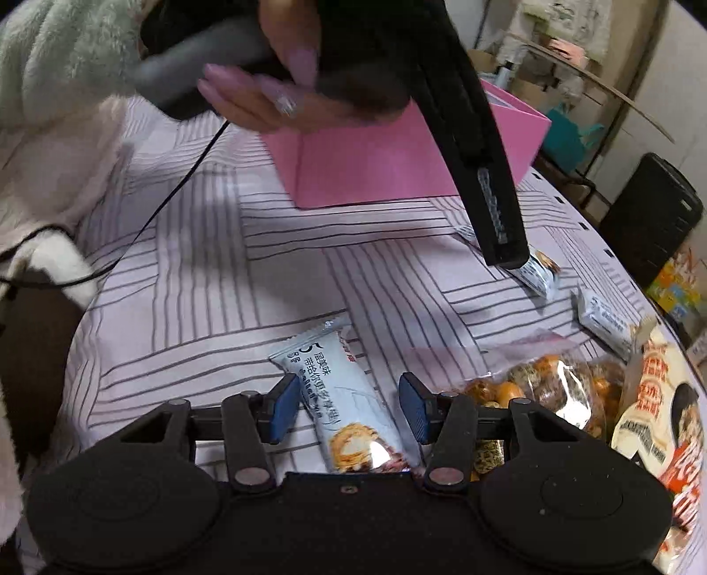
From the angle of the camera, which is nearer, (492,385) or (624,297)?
(492,385)

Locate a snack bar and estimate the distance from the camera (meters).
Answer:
[354, 412], 0.145 meters

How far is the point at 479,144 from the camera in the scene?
0.266 feet

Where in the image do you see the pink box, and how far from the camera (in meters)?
(398,155), 0.247 meters

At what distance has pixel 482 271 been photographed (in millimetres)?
251

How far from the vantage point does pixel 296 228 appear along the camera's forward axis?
0.817 ft

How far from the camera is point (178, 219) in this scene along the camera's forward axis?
237 millimetres

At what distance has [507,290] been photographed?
0.794 feet

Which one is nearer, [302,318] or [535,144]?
[302,318]

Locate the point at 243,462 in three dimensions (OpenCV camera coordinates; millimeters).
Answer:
(-22, 33, 62)

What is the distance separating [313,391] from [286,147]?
0.190 metres

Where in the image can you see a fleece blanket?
[58,89]

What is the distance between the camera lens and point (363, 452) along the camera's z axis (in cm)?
12.9

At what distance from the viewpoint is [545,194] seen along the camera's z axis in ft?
1.271

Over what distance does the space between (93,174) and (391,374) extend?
350mm

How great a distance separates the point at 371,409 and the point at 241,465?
9.5cm

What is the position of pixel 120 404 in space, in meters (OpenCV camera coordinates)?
(-0.124, 0.052, 0.144)

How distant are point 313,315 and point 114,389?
0.425ft

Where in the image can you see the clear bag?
[553,389]

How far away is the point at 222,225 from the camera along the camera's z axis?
0.786 feet

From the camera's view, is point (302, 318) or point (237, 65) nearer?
point (237, 65)
